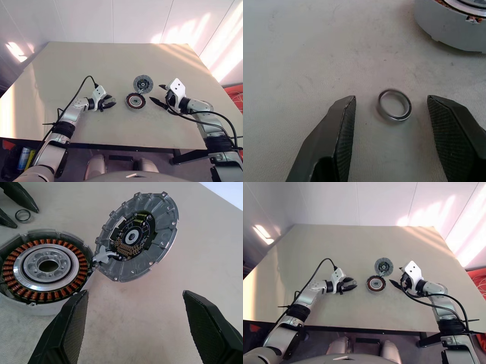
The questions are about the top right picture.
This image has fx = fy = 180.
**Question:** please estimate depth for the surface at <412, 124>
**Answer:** Approx. 97 millimetres.

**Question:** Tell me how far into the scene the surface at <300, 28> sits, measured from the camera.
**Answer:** Approx. 152 millimetres.

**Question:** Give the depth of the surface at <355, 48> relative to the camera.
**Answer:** Approx. 133 millimetres.

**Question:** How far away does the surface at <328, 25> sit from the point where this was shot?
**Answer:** Approx. 152 millimetres.

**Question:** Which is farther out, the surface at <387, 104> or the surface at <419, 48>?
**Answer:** The surface at <419, 48>.

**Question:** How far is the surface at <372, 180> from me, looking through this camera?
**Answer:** Approx. 83 millimetres.

